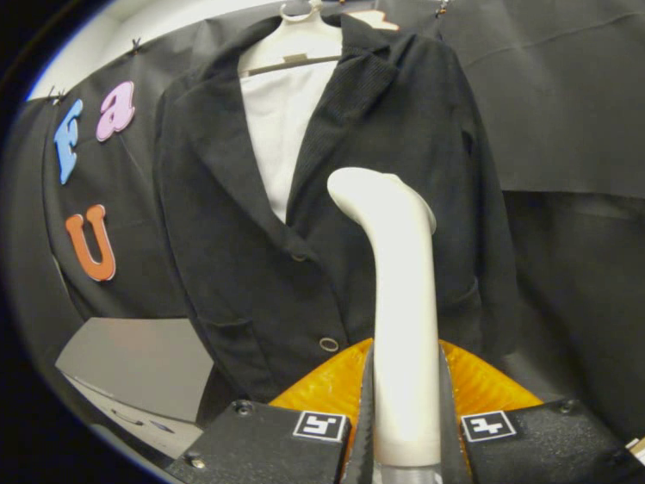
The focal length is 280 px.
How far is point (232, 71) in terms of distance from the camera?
26.5 cm

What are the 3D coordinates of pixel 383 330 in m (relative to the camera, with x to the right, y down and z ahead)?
(0.026, 0.047, 0.119)

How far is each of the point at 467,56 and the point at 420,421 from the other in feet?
2.79

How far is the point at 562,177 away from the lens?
355 mm

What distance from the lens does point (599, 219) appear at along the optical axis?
299 mm

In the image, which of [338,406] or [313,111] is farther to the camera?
[313,111]

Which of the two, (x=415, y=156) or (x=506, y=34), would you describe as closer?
(x=415, y=156)

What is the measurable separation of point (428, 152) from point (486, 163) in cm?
8.2

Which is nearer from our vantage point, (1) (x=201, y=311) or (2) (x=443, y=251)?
(2) (x=443, y=251)

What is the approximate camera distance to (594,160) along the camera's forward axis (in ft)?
0.90

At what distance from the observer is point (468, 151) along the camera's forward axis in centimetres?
26.8

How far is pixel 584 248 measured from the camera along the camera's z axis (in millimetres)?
349

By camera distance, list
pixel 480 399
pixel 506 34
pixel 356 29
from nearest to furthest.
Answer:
pixel 480 399 → pixel 356 29 → pixel 506 34

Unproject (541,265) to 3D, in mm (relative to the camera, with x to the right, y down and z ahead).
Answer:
(489, 70, 487)

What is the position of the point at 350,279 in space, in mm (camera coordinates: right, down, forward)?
(29, 46, 295)

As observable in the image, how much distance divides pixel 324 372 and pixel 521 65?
677mm

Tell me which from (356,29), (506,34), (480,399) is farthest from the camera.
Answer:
(506,34)

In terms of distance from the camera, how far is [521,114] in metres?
0.40

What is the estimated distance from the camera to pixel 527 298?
56.5cm

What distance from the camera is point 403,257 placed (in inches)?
5.16

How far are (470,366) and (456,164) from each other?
24.8cm

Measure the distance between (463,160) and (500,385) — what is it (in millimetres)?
268

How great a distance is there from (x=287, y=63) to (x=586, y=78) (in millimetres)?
493
